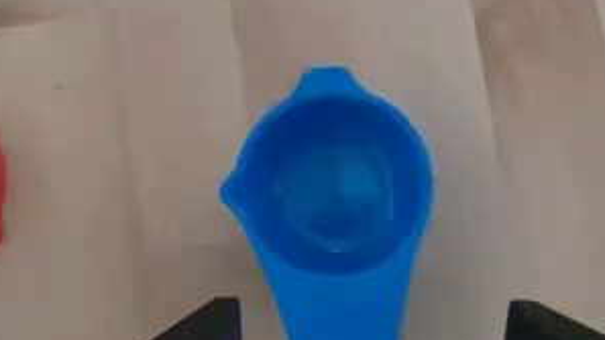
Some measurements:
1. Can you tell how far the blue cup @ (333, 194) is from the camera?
21.3 cm.
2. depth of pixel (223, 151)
24.1 cm.
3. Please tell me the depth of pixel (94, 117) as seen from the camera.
24.6 cm.
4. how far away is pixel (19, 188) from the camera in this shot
24.3 cm.
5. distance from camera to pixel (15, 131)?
24.6 cm.
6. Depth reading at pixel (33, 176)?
24.3 cm.
